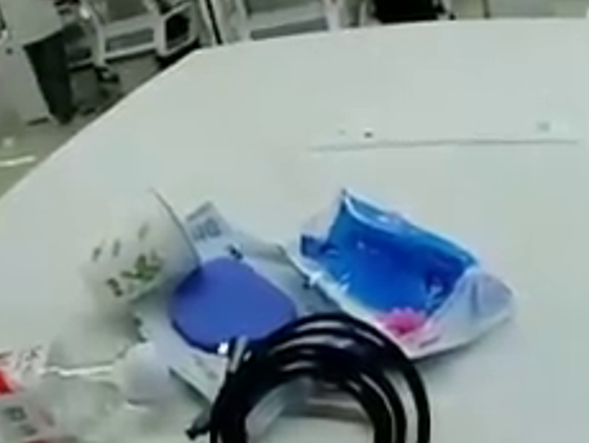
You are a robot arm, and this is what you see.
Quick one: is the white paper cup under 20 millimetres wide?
No
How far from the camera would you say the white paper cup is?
380 millimetres
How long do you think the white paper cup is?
78 millimetres
